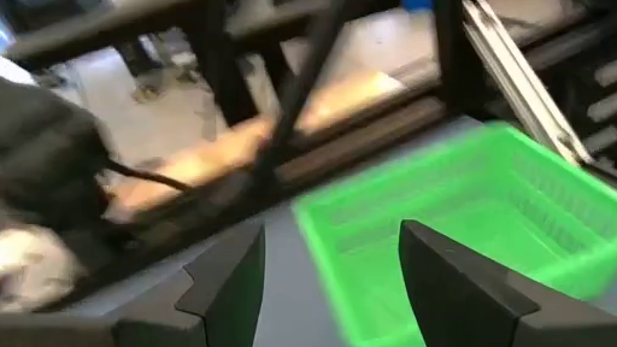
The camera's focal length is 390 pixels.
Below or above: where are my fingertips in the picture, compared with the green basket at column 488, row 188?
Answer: below
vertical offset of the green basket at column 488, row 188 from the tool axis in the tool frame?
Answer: 4.9 centimeters down
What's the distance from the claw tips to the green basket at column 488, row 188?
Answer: roughly 21.5 centimeters
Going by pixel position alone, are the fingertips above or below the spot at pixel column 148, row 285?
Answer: above
